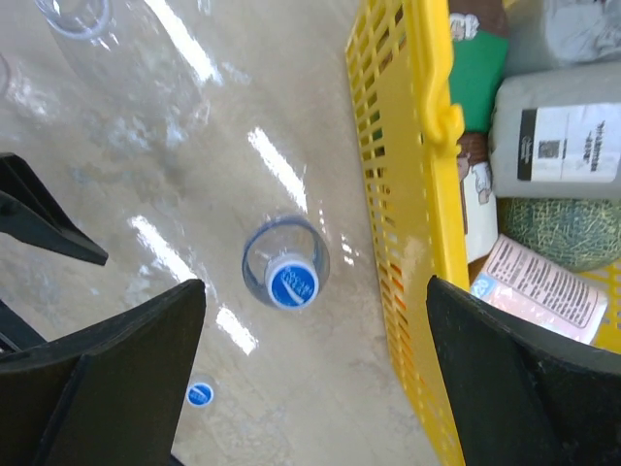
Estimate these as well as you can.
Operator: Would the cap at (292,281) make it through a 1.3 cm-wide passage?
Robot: No
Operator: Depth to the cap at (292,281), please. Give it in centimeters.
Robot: Somewhere near 21.2 cm.
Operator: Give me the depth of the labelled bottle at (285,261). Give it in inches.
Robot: Its depth is about 8.4 in.
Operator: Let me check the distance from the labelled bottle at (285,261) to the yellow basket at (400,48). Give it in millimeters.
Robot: Close to 153 mm.
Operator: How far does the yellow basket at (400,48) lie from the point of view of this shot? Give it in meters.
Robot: It's 0.240 m away.
